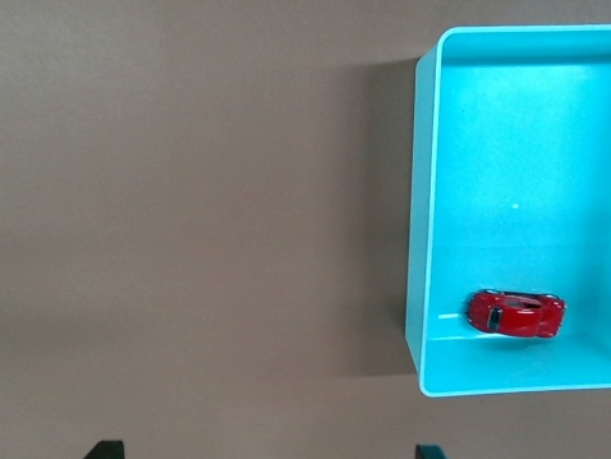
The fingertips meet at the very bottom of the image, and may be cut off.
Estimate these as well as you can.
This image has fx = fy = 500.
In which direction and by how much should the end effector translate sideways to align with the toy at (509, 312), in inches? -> 8.8in to the right
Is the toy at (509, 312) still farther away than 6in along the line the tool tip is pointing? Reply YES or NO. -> YES
